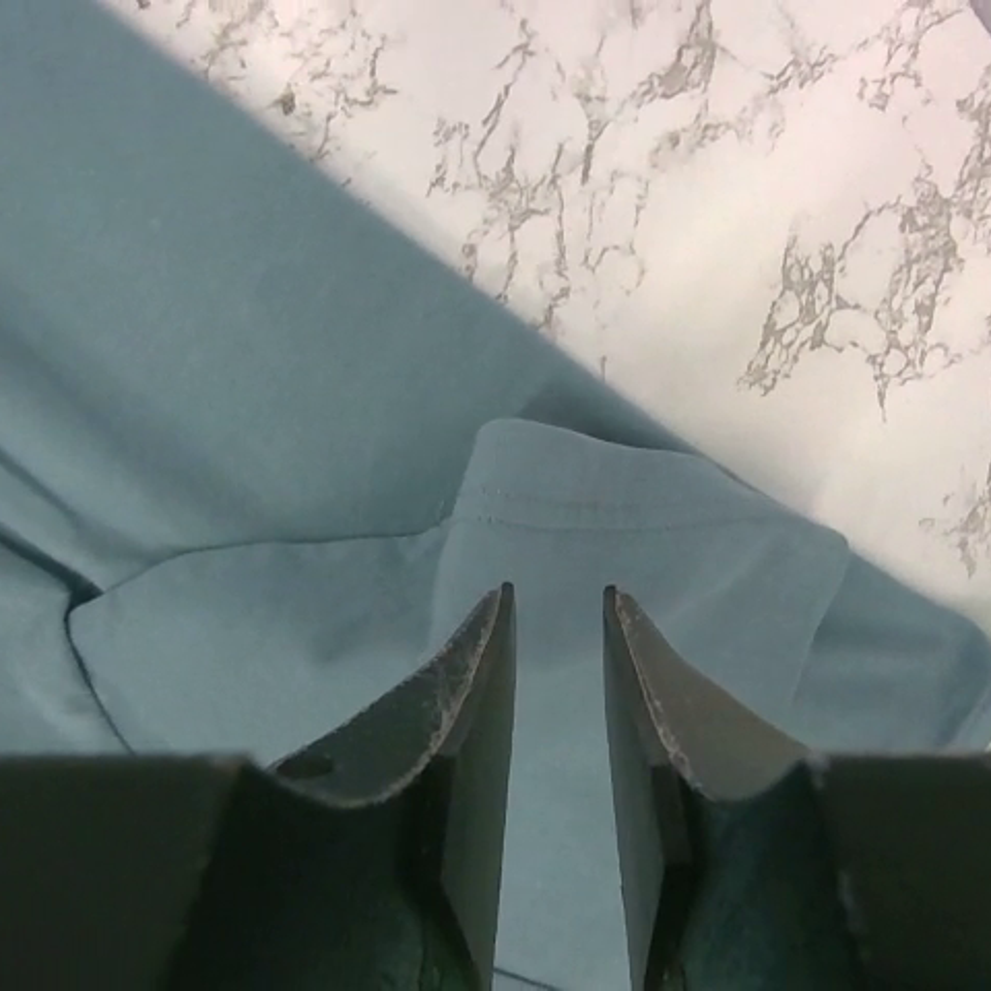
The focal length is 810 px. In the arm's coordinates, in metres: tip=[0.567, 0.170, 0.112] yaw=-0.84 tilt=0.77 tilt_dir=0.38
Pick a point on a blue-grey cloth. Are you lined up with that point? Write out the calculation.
Blue-grey cloth: at (234, 449)
Going straight down, the gripper lands at: (474, 537)
Offset right in the image: about -0.060 m
Offset up in the image: about 0.024 m
Image right, in the arm's axes = (cos(yaw), sin(yaw)) = (cos(-0.84), sin(-0.84)) = (0.667, -0.745)
Image up, in the arm's axes = (-sin(yaw), cos(yaw)) = (0.745, 0.667)
Move = offset right * image right + offset up * image up = -0.060 * (0.667, -0.745) + 0.024 * (0.745, 0.667) = (-0.022, 0.061) m
New position = tip + move = (0.567, 0.170) + (-0.022, 0.061) = (0.545, 0.231) m
Distance to move = sqrt((-0.022)^2 + 0.061^2) = 0.065 m
Lined up (within 0.02 m)? 0.065 >= 0.02, so no
